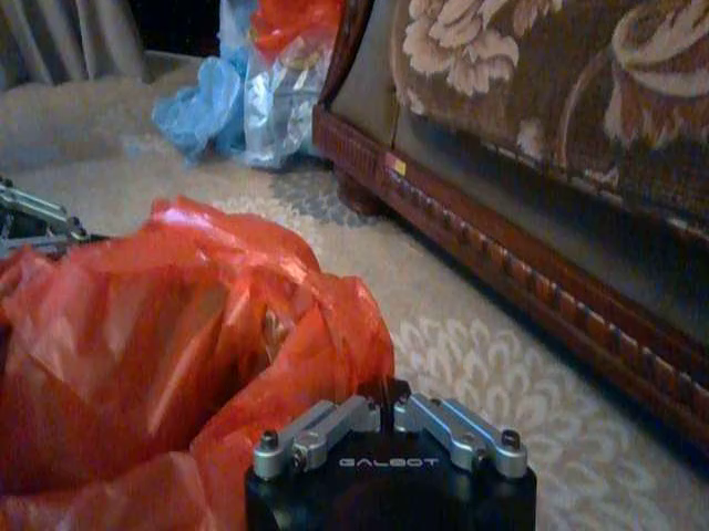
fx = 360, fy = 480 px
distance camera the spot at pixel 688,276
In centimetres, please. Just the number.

40.7

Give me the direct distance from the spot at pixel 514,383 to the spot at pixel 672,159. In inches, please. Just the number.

12.9

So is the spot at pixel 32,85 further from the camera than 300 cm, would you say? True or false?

False.

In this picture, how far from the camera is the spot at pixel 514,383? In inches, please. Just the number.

22.7

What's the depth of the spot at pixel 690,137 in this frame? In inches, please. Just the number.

12.5

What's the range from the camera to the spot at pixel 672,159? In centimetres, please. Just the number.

32.8

